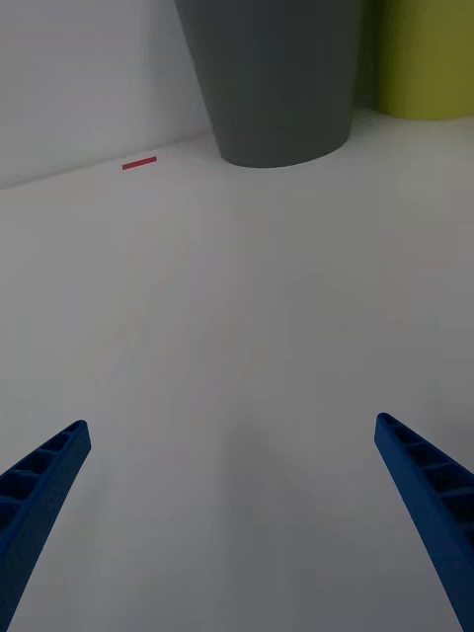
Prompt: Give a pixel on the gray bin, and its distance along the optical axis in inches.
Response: (x=276, y=79), 14.6 inches

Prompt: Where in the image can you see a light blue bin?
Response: No light blue bin in view

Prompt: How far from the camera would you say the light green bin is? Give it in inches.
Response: 16.9 inches

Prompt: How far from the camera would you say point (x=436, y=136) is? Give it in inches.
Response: 17.1 inches

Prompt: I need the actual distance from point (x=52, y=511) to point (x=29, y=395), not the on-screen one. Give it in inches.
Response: 6.3 inches

